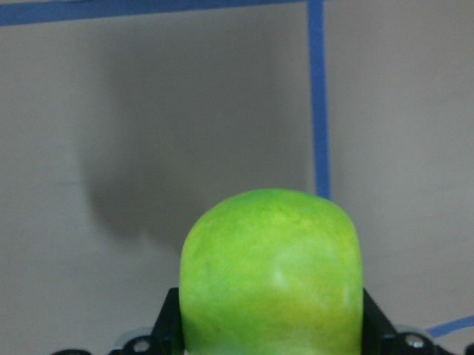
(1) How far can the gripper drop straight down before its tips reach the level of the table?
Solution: The tips are 0.039 m up.
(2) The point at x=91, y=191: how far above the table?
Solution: It's 0.000 m up.
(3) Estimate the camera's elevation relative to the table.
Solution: The camera is at 0.183 m.
